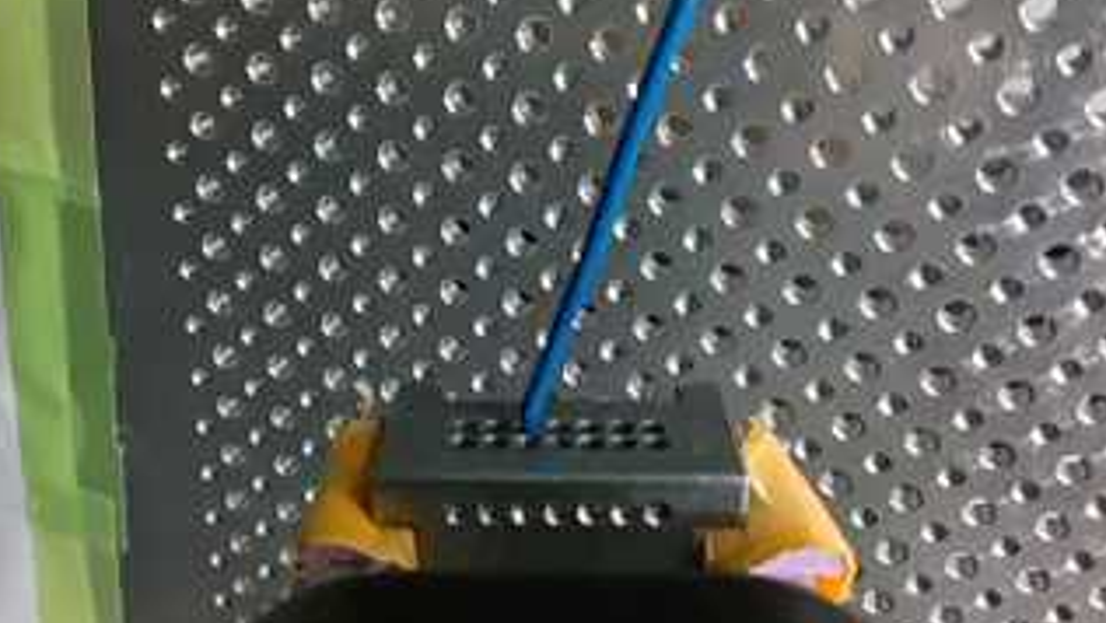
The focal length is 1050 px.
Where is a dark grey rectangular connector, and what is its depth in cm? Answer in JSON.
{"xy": [586, 498], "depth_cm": 11.5}
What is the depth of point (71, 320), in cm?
36.5
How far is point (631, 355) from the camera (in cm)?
31.3
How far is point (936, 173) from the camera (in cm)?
26.6
